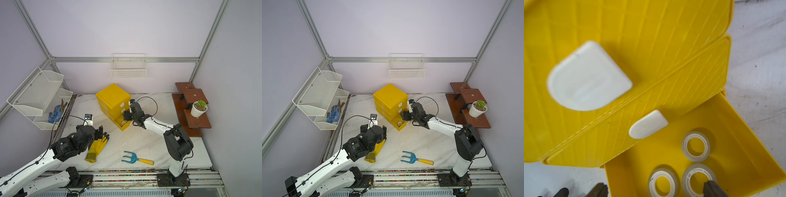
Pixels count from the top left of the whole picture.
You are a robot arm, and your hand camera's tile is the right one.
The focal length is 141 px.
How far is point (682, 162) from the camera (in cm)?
22.0
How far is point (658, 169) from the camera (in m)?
0.222
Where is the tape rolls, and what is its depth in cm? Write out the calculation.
Location: (696, 158)
Edges: (683, 152), (709, 141)
Apparent size = sqrt((709 - 683)^2 + (152 - 141)^2) = 28 px
Real size: about 4.1 cm
Distance from the camera = focal length * real size / apparent size = 141 * 4.1 / 28 = 20.6 cm
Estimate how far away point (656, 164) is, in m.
0.233
